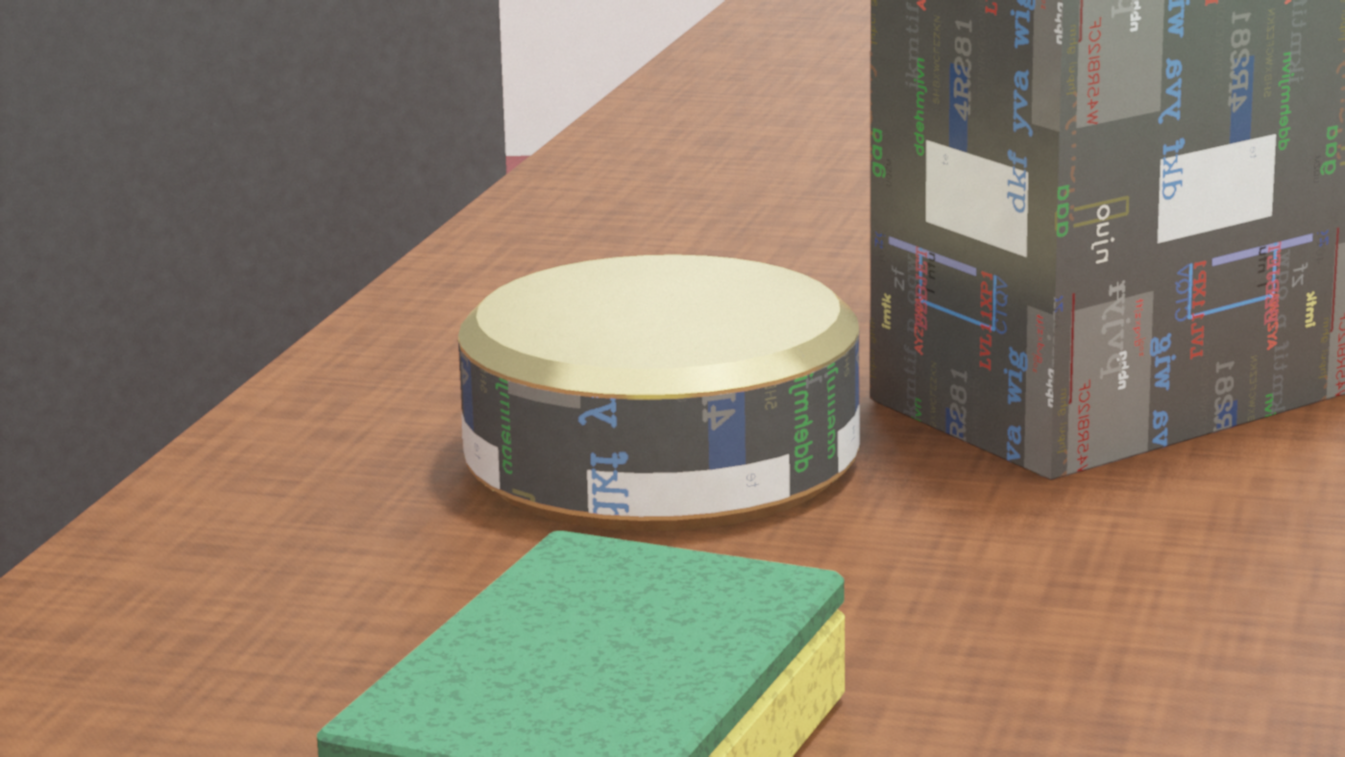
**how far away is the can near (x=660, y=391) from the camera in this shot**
Roughly 559 millimetres.

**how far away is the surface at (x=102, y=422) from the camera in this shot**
Roughly 1079 millimetres.

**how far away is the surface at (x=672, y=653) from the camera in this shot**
Roughly 461 millimetres.

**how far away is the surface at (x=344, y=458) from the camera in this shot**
Roughly 615 millimetres.

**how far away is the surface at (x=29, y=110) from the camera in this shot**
Roughly 1007 millimetres.

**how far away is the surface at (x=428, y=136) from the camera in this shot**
Roughly 1395 millimetres.

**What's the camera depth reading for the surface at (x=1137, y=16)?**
Roughly 571 millimetres.

